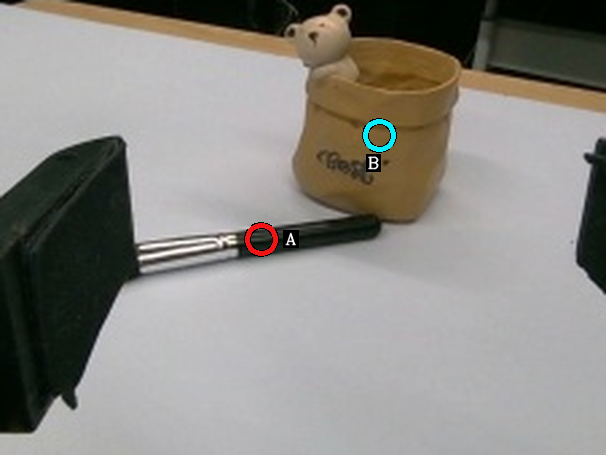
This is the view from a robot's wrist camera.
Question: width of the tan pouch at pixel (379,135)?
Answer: Probably around 7.2 centimetres.

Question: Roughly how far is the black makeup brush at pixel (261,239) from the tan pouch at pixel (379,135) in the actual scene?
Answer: Looks like 7.6 centimetres.

